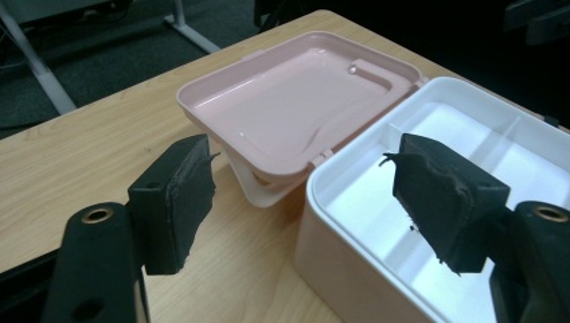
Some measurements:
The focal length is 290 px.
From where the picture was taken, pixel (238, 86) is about 32.0 centimetres away.
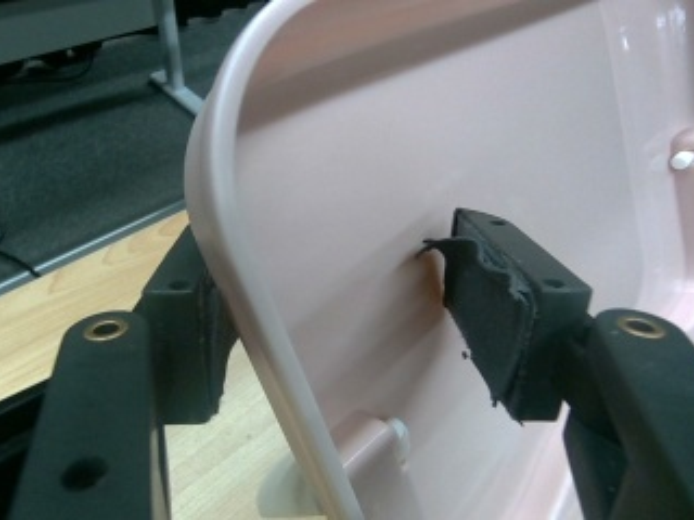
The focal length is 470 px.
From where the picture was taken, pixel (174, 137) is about 150.4 centimetres away.
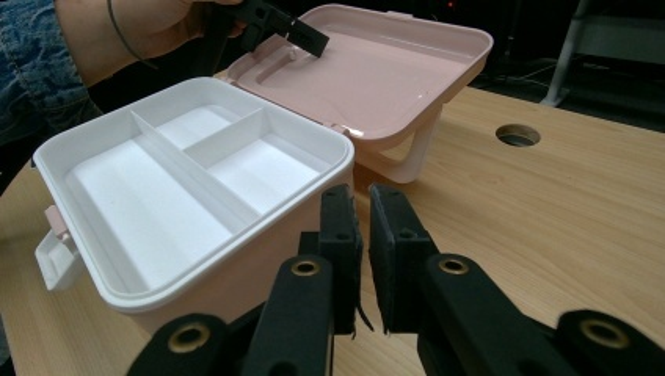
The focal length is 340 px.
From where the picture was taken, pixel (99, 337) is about 28.3 centimetres away.
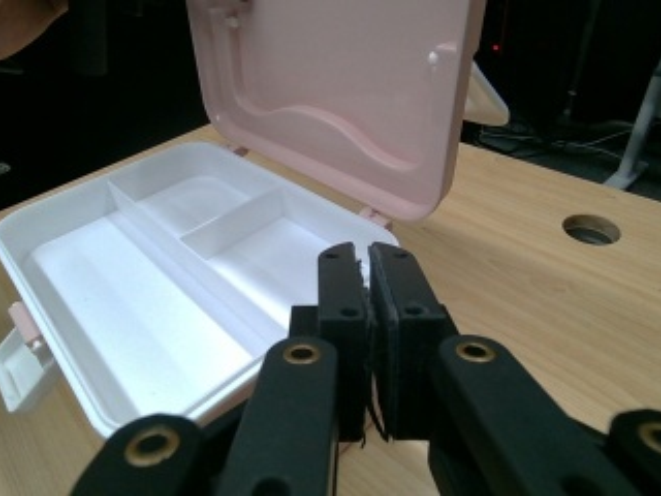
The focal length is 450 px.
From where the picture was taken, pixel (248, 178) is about 31.2 centimetres away.
